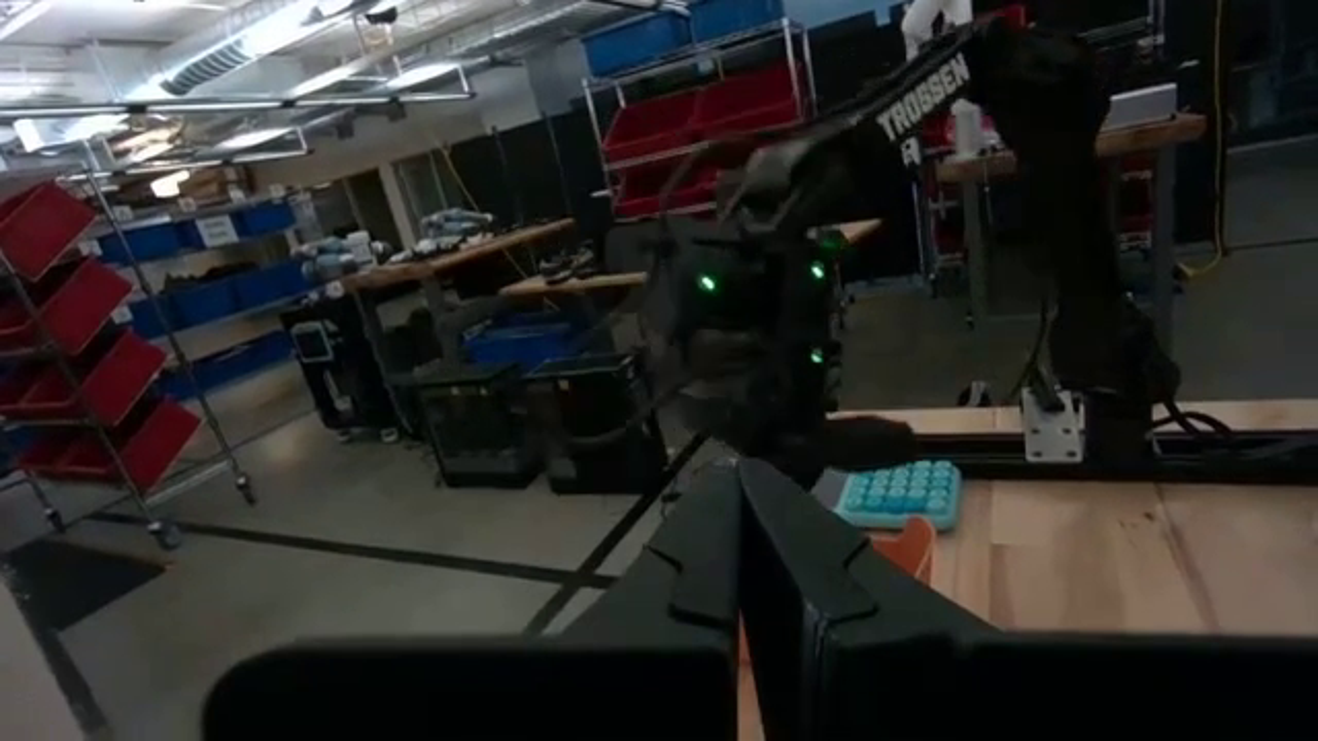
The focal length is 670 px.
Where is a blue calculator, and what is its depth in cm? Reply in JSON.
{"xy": [909, 490], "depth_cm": 66.2}
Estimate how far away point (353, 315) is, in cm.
359.5
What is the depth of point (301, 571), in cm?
264.1
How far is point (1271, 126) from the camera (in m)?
3.93
